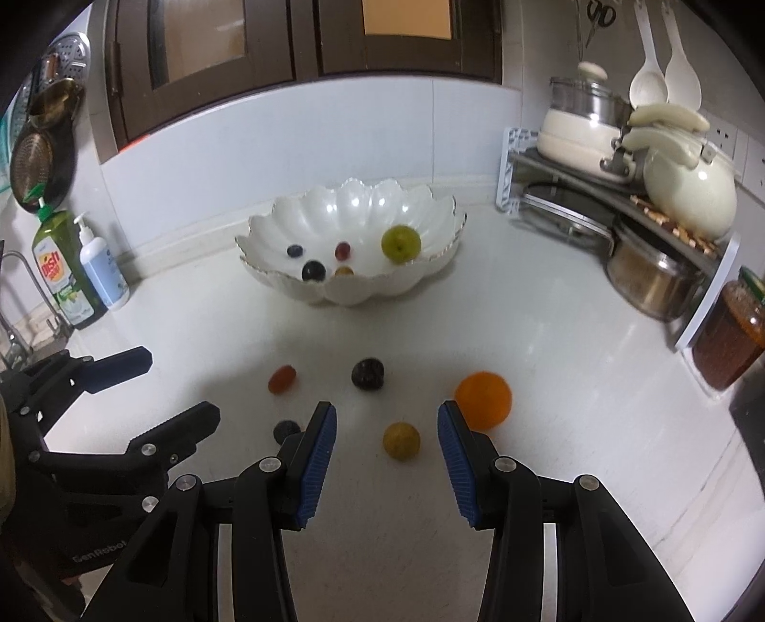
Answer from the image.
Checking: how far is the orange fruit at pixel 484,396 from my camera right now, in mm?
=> Estimated at 196 millimetres.
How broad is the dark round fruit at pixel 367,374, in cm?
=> I'd put it at 2.6 centimetres.
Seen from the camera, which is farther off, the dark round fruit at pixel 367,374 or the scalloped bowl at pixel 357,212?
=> I'd go with the scalloped bowl.
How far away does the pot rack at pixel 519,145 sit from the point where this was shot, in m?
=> Maybe 0.395 metres.
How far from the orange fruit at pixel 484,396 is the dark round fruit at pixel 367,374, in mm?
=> About 91 millimetres apart.
